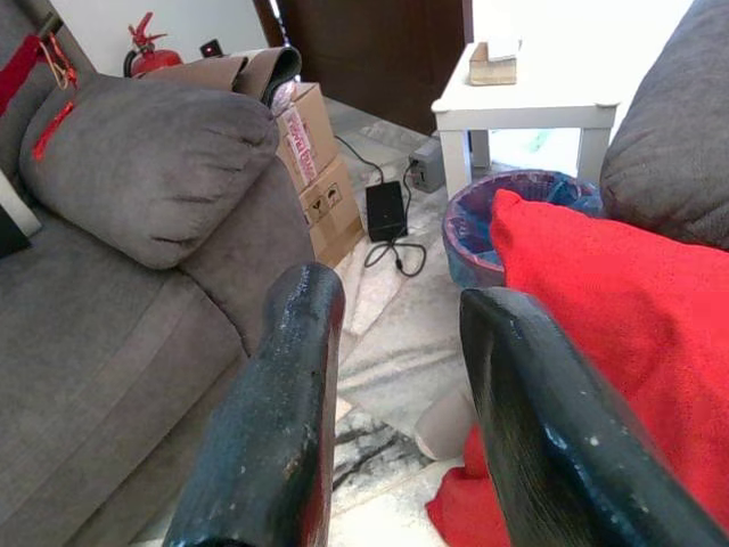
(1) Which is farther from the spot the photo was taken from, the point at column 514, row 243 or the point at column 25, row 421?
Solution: The point at column 25, row 421.
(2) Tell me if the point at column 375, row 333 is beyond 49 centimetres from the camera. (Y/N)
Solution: Y.
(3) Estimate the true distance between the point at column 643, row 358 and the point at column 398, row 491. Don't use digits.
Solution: Fifty-two centimetres.
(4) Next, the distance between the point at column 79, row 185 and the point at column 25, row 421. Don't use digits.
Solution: Thirty-two centimetres.
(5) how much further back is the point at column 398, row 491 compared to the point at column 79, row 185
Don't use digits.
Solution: Ten centimetres.
